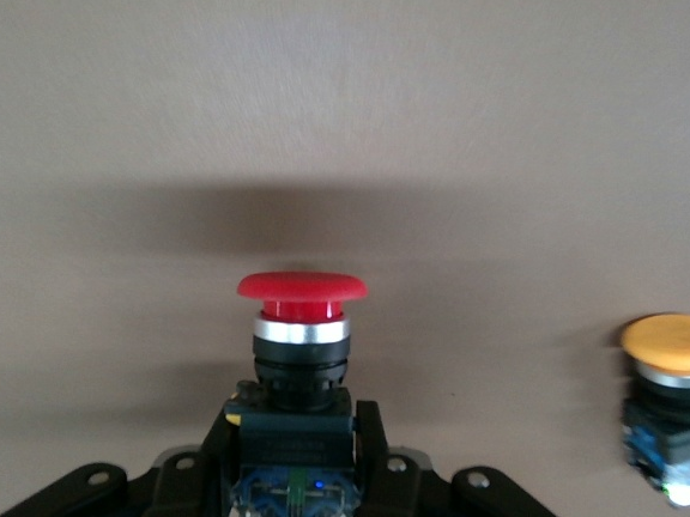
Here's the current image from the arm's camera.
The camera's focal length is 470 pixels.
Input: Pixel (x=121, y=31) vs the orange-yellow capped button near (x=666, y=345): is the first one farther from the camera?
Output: no
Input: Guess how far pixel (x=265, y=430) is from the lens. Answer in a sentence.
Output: Looking through the camera, pixel (x=265, y=430) is about 13.4 centimetres away.
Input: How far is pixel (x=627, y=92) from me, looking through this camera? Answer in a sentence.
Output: In camera coordinates, pixel (x=627, y=92) has a depth of 19.1 centimetres.
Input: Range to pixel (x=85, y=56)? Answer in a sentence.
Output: Pixel (x=85, y=56) has a depth from the camera of 16.8 centimetres.
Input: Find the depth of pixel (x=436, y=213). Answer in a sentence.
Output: The distance from the camera to pixel (x=436, y=213) is 19.5 centimetres.
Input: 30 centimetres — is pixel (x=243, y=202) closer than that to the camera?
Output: yes
